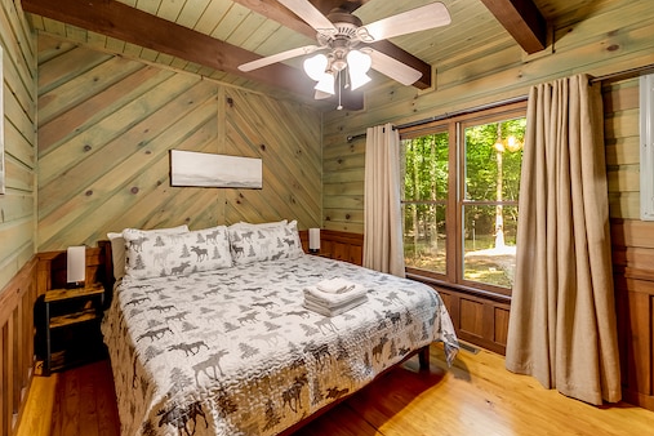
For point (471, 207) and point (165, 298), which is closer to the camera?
point (165, 298)

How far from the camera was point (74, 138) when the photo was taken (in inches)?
96.9

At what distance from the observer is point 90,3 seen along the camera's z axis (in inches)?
73.7

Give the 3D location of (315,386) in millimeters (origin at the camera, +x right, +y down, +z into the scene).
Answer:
(-59, 794, 1510)

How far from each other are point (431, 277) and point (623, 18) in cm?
236

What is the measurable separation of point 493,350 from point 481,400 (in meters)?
0.72

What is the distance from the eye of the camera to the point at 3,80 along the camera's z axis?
1.35 meters

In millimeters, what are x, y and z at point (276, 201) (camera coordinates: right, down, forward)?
(-620, -209, 3726)

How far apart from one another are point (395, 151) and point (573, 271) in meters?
1.77

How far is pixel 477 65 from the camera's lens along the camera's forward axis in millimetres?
2606

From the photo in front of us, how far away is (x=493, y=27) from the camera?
2295 mm

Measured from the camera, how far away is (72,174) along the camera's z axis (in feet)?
8.14

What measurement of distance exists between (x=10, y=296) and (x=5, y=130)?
0.81 m

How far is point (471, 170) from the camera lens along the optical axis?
2.86 metres

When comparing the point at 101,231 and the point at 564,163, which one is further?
the point at 101,231

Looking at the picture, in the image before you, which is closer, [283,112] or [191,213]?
[191,213]

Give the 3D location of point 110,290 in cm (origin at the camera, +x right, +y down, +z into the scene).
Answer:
(-180, 59, 254)

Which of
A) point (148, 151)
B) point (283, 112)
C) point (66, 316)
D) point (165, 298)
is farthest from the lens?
point (283, 112)

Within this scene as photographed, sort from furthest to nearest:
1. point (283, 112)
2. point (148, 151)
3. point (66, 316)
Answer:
point (283, 112)
point (148, 151)
point (66, 316)

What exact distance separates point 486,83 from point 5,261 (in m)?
3.39

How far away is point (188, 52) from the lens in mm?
2303

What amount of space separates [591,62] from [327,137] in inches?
106

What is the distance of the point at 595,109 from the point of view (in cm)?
203
